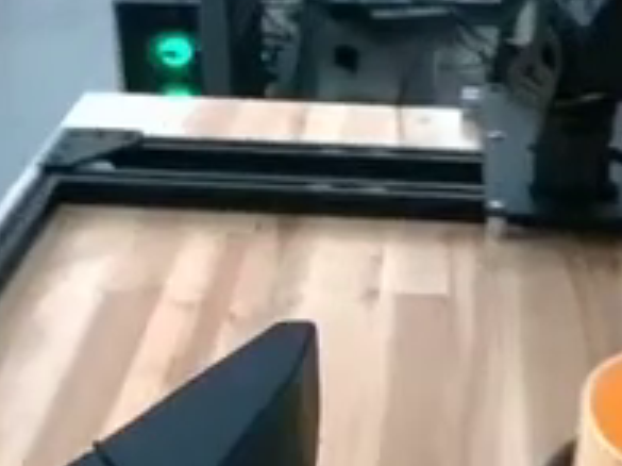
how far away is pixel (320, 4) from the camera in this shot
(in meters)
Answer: 2.694
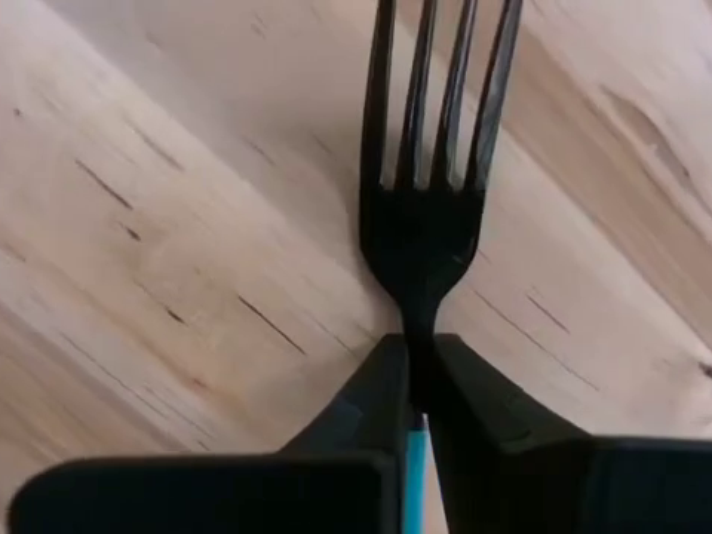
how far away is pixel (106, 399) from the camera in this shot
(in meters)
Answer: 0.088
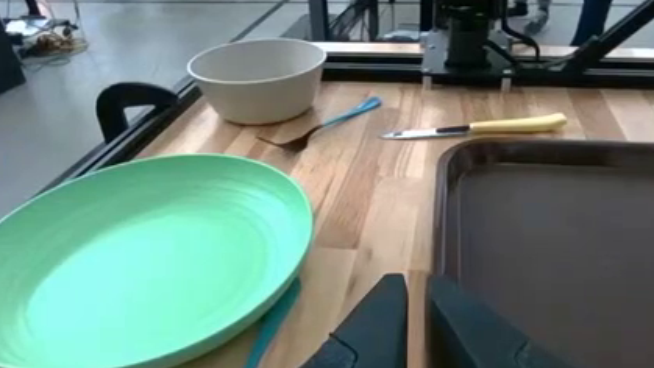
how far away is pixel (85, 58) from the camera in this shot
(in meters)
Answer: 3.823
